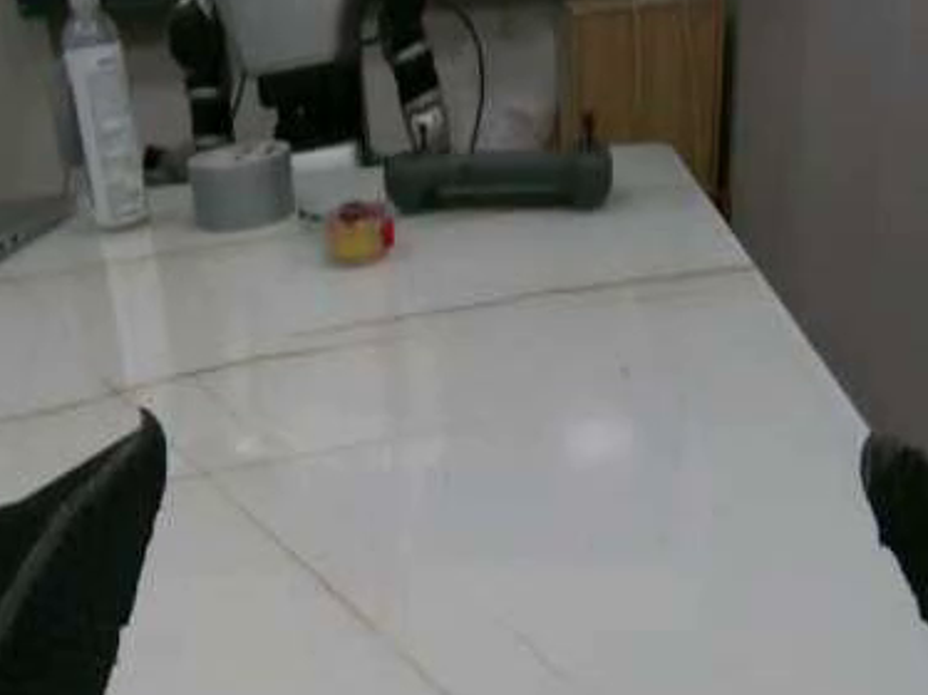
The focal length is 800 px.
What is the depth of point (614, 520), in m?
0.359
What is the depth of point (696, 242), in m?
0.642
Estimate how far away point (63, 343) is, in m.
0.602
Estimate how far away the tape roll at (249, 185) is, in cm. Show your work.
True size ≈ 9.8 cm
Endpoints: (193, 191), (292, 182)
Size in pixels = √((292 - 193)² + (191 - 182)²) = 99 px
Depth = focal length · true size / size in pixels = 800 · 9.8 / 99 = 79.2 cm
